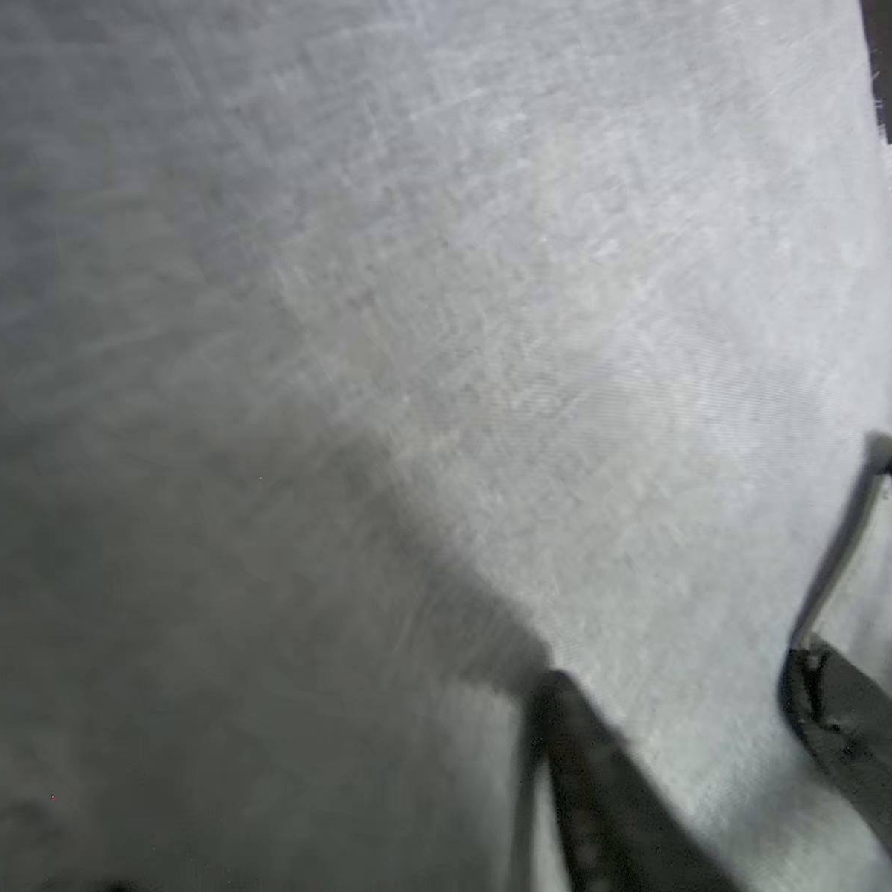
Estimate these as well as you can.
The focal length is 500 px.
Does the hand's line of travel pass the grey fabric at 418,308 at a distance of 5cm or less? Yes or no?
no

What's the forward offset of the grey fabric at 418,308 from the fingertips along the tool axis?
17mm.

